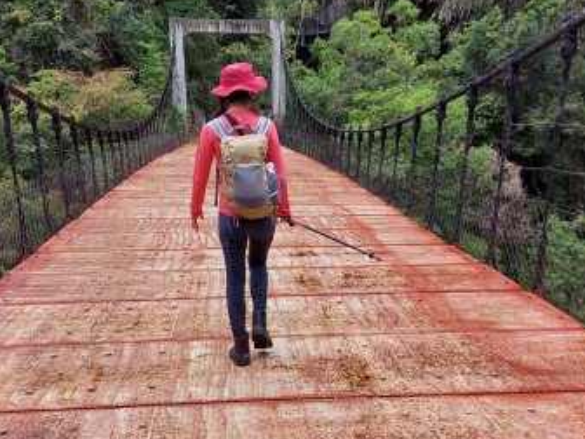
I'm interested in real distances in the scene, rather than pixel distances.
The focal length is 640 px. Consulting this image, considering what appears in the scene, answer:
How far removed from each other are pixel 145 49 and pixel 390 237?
1701cm

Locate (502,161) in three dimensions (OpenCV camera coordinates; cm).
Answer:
(115, -32, 348)

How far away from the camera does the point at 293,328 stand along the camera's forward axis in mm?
2789

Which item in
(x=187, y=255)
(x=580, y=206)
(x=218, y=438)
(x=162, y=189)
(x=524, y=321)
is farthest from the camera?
(x=580, y=206)

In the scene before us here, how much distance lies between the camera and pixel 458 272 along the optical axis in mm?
3709

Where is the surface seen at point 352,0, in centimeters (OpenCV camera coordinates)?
(221, -801, 2347)

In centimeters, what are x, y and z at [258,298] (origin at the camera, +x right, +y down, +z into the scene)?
(-13, 32, 252)

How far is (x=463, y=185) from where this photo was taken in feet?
14.1

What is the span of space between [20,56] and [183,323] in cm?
1594

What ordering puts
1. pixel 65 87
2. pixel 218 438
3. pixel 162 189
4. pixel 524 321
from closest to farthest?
pixel 218 438, pixel 524 321, pixel 162 189, pixel 65 87

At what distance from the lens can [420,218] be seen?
7.17 metres

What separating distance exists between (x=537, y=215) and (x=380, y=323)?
257 centimetres

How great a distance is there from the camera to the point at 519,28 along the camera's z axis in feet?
38.6

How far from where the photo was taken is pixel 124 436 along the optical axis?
1842mm

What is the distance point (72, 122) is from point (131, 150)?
15.0 ft

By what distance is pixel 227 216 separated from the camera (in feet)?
7.76

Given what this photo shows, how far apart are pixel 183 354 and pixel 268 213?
2.15 feet

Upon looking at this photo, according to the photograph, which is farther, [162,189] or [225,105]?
[162,189]

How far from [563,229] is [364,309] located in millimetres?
5812

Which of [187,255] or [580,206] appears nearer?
[187,255]

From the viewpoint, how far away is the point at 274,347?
2.56 m

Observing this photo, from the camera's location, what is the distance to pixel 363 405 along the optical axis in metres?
2.03

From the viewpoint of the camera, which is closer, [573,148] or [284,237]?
[284,237]
